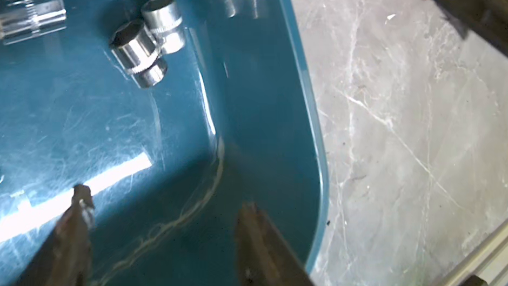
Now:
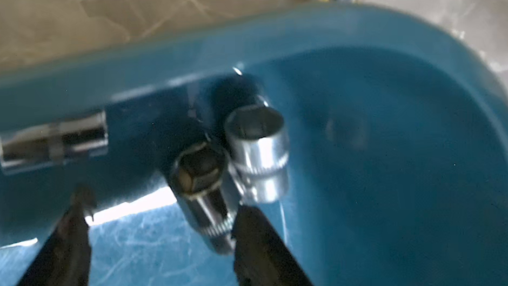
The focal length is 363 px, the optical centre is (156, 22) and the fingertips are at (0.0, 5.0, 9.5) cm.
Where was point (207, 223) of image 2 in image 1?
[136, 63]
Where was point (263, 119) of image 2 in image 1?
out of view
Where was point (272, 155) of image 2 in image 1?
[170, 17]
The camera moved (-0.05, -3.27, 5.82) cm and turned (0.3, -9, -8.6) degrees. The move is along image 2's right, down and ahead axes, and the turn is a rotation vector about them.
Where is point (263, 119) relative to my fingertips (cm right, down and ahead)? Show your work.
Same point in image 1: out of view, so can't triangulate
Depth by eye ≈ 10.8 cm
Right of the camera ≈ 3.2 cm
Down from the camera ≈ 2.7 cm
Offset = (right, down, depth) - fingertips = (3.2, 2.7, 10.8) - (0.0, 5.0, 9.5) = (3.2, -2.3, 1.3) cm
Between the fingers? no
